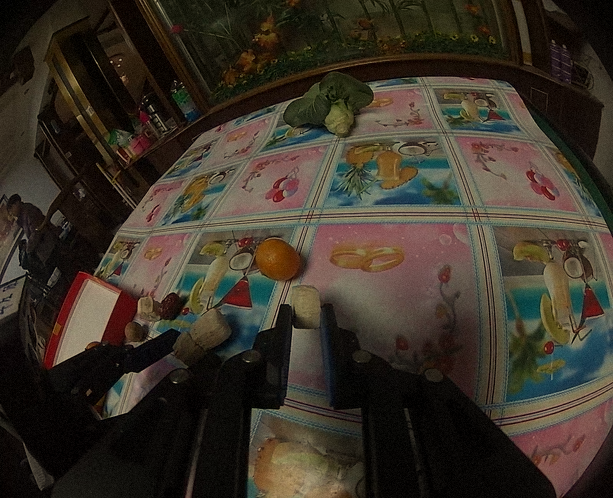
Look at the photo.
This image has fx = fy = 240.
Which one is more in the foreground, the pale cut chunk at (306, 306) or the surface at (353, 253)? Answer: The pale cut chunk at (306, 306).
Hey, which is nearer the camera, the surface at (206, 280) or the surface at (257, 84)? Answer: The surface at (206, 280).
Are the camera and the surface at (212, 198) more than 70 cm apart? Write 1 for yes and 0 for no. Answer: 0
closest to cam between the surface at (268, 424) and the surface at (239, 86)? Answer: The surface at (268, 424).
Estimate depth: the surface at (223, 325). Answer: About 15.1 cm.
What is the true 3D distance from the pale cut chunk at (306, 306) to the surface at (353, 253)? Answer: About 6.8 cm.
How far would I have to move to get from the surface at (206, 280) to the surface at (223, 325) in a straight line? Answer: About 7.5 cm.
